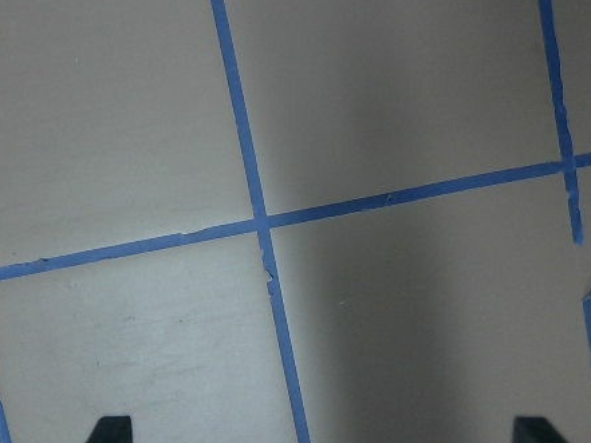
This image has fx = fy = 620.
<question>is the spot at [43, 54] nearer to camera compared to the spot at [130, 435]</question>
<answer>nope</answer>
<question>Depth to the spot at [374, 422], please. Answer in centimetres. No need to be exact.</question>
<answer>About 51 centimeters from the camera.</answer>
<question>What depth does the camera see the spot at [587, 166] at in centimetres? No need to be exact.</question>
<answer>Around 49 centimeters.</answer>
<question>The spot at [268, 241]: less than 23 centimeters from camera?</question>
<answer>nope</answer>
